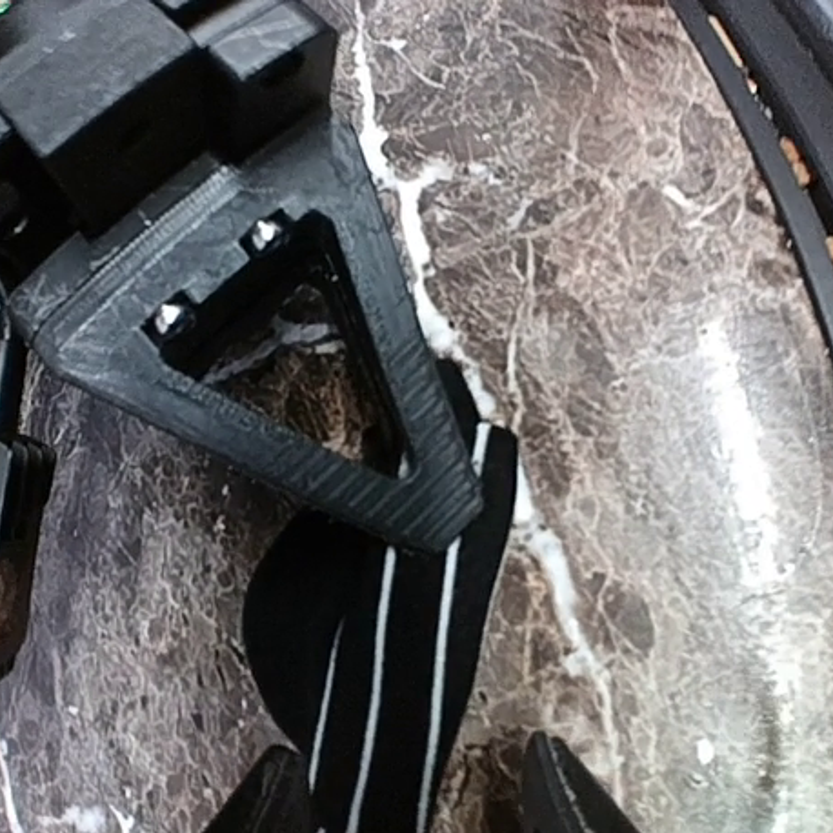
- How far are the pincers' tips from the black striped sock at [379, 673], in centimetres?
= 2.7
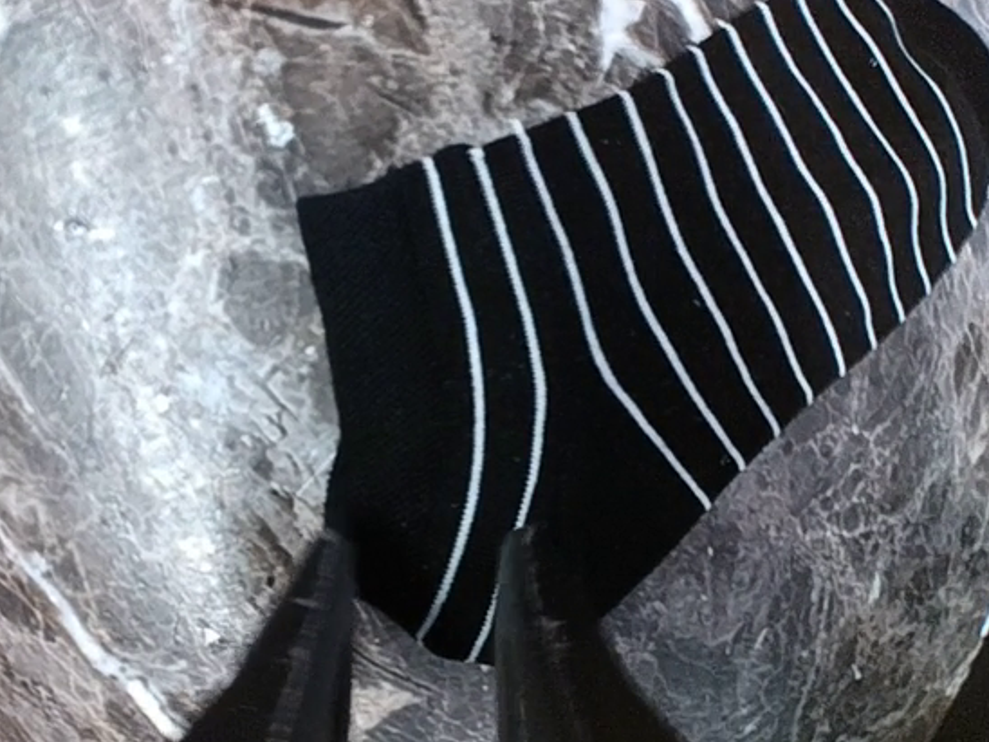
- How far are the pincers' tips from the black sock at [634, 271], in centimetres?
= 6.0
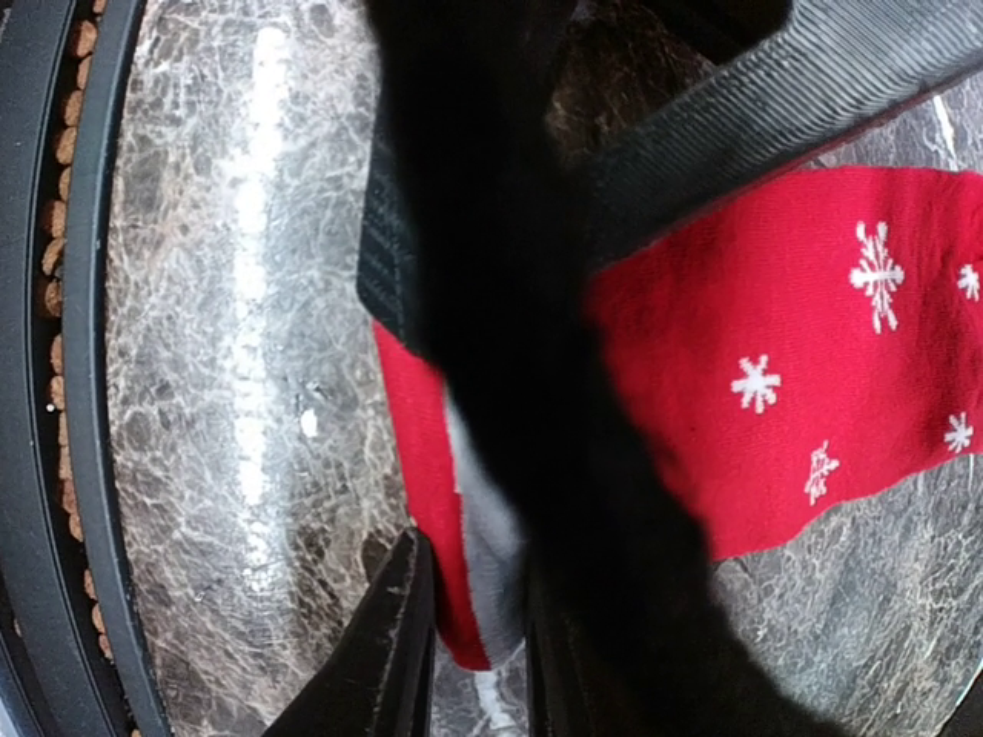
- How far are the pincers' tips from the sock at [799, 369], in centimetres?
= 7.2
